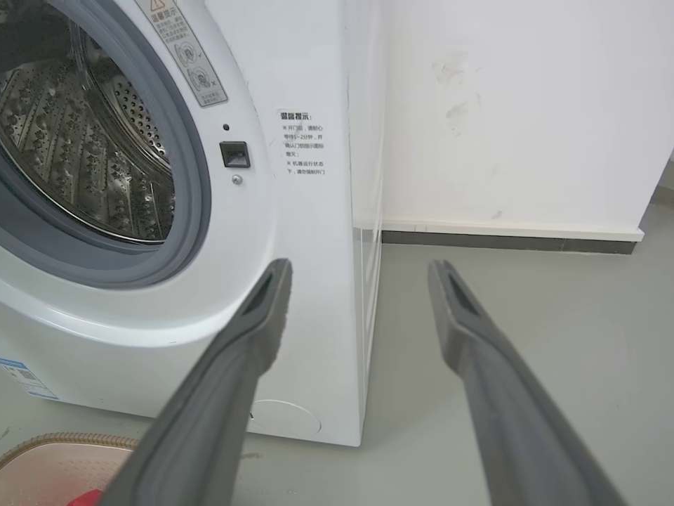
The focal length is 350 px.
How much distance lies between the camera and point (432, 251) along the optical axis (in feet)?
3.105

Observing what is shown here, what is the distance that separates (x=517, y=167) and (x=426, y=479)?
0.685 m

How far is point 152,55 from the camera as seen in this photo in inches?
10.10

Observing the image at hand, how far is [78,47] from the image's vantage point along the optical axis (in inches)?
23.98

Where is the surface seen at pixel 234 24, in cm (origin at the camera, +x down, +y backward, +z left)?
(-14.4, -21.5, 6.4)

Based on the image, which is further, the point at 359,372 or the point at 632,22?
the point at 632,22

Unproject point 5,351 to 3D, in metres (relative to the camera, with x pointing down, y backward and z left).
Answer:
(0.151, -0.534, 0.511)

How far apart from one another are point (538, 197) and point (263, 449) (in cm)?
81.5

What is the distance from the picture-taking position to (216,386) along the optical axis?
0.231 ft

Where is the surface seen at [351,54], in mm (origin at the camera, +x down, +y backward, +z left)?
(-135, -232, -10)

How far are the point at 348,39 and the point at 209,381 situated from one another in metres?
0.222

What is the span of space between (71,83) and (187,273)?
50.2cm

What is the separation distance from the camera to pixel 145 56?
0.840ft

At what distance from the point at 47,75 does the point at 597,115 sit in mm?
1033

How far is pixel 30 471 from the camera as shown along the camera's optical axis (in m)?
0.440

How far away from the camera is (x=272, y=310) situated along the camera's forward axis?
0.088 metres

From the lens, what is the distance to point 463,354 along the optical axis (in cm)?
8.4

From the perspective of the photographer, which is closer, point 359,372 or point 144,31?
point 144,31

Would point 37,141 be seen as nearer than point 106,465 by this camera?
No

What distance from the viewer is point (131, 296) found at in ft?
1.403

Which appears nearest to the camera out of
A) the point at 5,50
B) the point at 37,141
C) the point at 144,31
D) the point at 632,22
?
the point at 144,31

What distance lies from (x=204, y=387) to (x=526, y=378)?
0.215ft

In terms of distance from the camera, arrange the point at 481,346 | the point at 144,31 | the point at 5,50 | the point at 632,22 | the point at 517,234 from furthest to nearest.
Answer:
1. the point at 517,234
2. the point at 632,22
3. the point at 5,50
4. the point at 144,31
5. the point at 481,346
